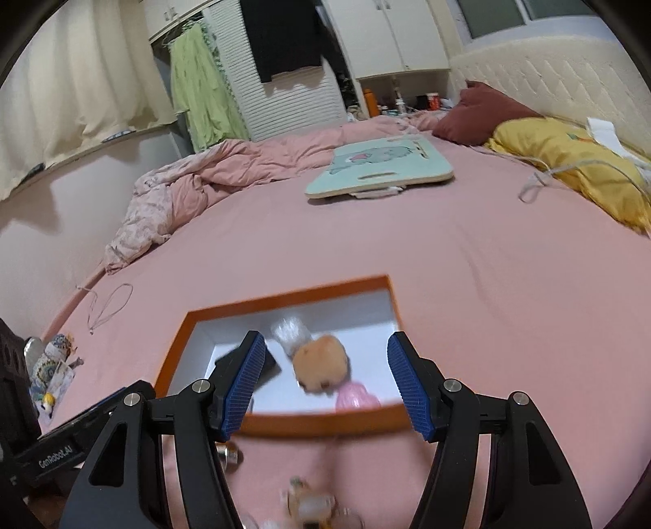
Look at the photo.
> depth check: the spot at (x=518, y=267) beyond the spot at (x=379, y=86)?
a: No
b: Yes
a
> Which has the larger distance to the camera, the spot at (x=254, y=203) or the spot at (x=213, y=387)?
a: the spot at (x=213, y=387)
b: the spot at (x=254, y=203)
b
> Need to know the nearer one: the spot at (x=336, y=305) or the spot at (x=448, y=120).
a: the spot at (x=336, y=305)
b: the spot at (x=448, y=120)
a
